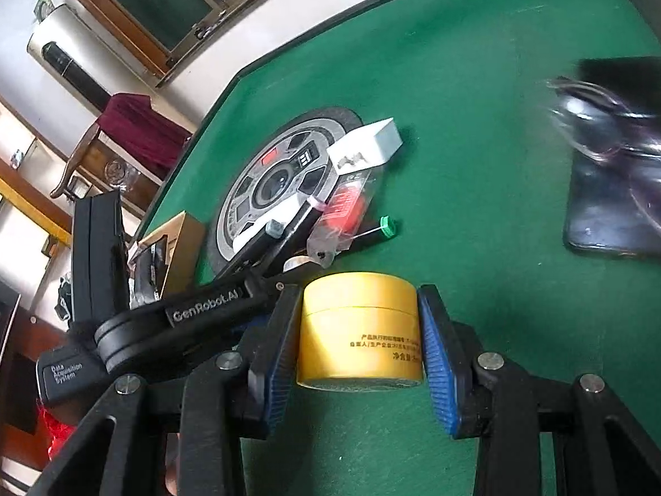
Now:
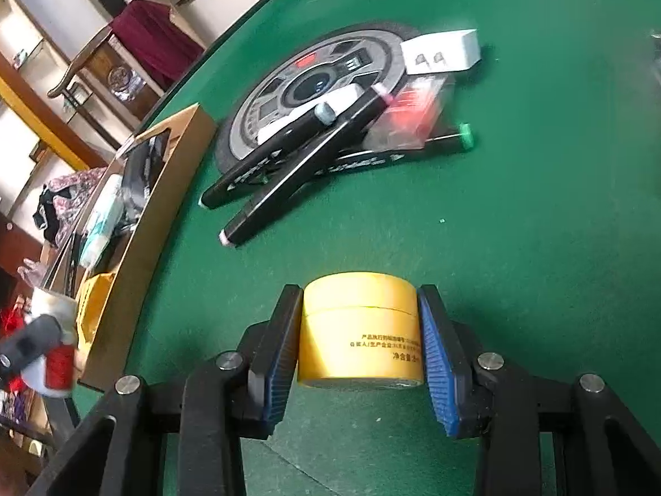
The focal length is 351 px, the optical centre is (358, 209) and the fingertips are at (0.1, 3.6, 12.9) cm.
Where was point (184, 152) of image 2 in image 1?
[182, 253]
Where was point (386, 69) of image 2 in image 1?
[329, 164]
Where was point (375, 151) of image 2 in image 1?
[315, 254]
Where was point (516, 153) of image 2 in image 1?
[430, 234]
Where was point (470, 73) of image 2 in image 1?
[392, 162]
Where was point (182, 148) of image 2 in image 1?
[180, 250]
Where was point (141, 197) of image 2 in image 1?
[152, 300]
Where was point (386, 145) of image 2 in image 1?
[322, 247]
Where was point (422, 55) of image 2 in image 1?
[346, 156]
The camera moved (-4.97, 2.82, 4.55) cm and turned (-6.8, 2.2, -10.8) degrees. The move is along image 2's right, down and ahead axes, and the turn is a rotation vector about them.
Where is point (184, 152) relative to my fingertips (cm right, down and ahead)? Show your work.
Same point in image 1: (182, 253)
Lens distortion: too large to triangulate
Depth ≈ 31.0 cm
Right of the camera ≈ -17.0 cm
Down from the camera ≈ -5.5 cm
From the fingertips = (right, down, depth) − fingertips = (-17.0, -5.5, 31.0) − (0.1, 3.6, 12.9) = (-17.1, -9.1, 18.1) cm
Between the fingers? no
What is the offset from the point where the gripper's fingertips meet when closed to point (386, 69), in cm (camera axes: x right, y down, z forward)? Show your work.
Same point in image 1: (329, 164)
Lens distortion: small
With the camera's turn undone = (329, 164) rotated by (6.8, -2.2, 10.8) degrees = (328, 115)
Disparity in x = 328 − 386 = -58 px
Pixels from centre = 328 − 358 = -30 px
Depth = (focal length × move right − pixels from centre × move ahead) ÷ disparity = (351 × (-4.97) − (-30) × 4.55) ÷ (-58) = (-1744.47 − (-136.5)) ÷ (-58) = -1607.97 ÷ (-58) = 27.7 cm
Right of the camera ≈ 2.4 cm
Down from the camera ≈ -11.7 cm
From the fingertips = (right, down, depth) − fingertips = (2.4, -11.7, 27.7) − (0.1, 3.6, 12.9) = (2.3, -15.3, 14.8) cm
Between the fingers? no
